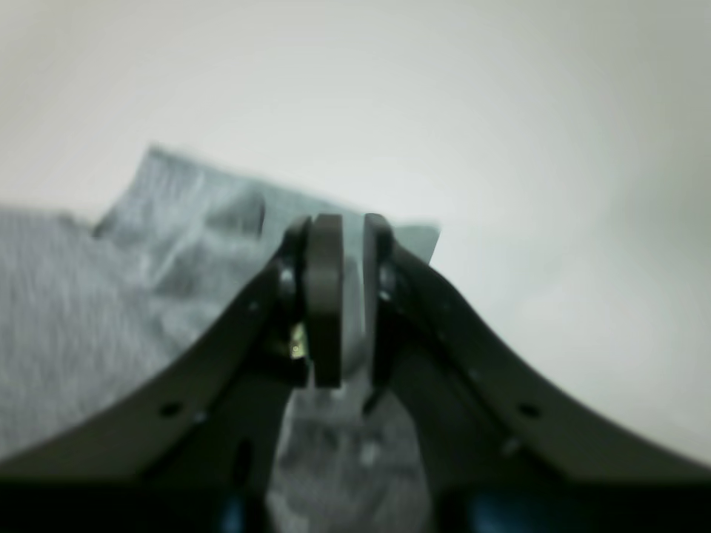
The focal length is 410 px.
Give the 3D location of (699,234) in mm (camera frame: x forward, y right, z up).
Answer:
(185, 164, 15)

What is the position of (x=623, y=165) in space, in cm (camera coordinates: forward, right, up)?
(19.3, 13.2, 5.0)

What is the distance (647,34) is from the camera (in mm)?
201

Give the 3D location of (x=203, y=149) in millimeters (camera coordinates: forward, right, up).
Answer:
(216, -79, 62)

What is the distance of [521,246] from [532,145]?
5.2 cm

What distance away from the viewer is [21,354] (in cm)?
19.2

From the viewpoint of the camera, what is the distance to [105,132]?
8.79 inches

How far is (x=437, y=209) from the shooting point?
0.200m

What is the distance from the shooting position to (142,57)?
0.750 feet

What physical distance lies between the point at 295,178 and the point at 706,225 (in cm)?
20.0

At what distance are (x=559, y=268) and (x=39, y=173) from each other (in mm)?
273

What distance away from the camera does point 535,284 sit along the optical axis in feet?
0.621

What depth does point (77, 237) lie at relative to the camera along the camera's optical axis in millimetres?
201

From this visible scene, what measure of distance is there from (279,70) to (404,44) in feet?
0.222

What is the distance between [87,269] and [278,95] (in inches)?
5.01

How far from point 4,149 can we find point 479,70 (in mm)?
259

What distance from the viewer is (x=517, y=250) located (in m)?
0.193

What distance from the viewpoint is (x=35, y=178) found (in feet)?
0.731
